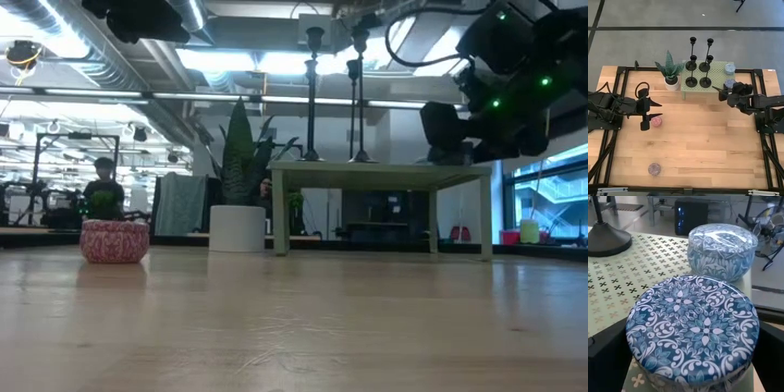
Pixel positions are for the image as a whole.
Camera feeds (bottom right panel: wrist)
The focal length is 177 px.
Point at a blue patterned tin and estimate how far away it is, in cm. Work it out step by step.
Position in the image: (691, 326)
Endpoints: (626, 333), (759, 333)
Apparent size = 759 - 626 = 133 px
Physical size ≈ 5.8 cm
Depth = focal length * physical size / apparent size = 177 * 5.8 / 133 = 7.7 cm
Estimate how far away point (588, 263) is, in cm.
18.9
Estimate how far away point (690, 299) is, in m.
0.090
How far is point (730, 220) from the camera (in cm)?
298.2
